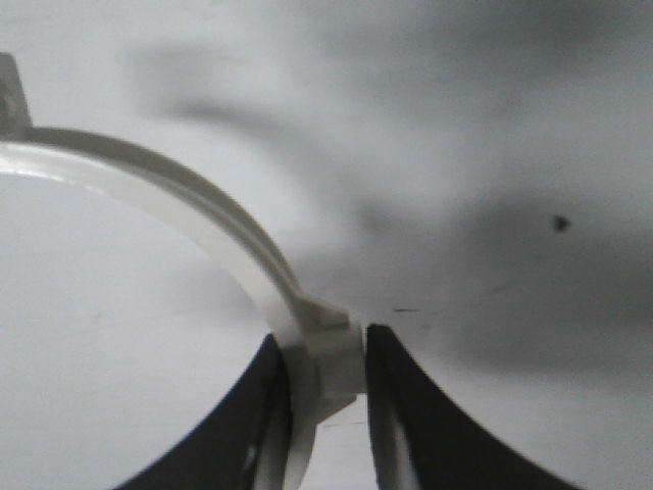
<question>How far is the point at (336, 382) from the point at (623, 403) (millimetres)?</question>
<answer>roughly 134 mm</answer>
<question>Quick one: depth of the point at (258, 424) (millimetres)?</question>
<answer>roughly 77 mm</answer>
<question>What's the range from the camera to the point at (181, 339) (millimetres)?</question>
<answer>roughly 181 mm</answer>
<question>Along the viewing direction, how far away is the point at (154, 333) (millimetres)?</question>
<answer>roughly 180 mm</answer>
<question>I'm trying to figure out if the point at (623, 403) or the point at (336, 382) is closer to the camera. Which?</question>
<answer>the point at (336, 382)</answer>
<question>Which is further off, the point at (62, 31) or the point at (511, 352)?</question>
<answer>the point at (511, 352)</answer>
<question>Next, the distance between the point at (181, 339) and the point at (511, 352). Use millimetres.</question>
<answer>roughly 116 mm</answer>
